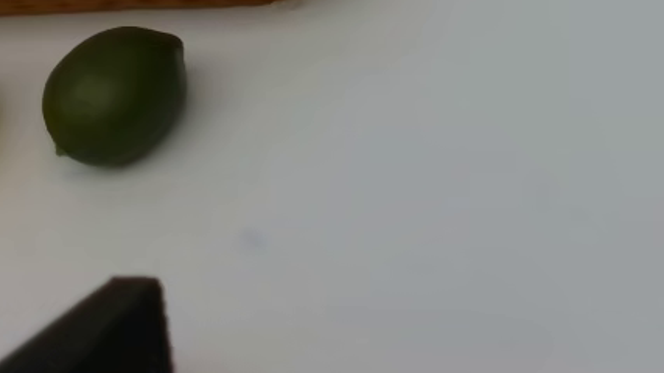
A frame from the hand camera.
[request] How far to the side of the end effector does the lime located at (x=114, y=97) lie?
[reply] 169 mm to the left.
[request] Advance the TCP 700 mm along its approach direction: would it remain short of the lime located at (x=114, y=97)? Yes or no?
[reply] No.
